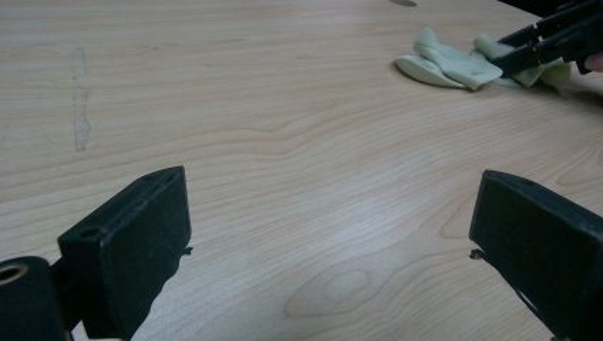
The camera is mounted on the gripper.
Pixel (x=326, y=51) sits 33.7 cm from the camera.
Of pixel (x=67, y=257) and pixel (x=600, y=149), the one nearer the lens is pixel (x=67, y=257).
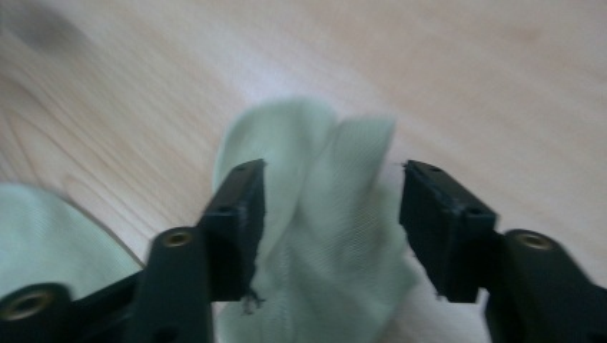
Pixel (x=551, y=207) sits 13.6 cm from the camera.
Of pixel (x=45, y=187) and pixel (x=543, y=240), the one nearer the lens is pixel (x=543, y=240).
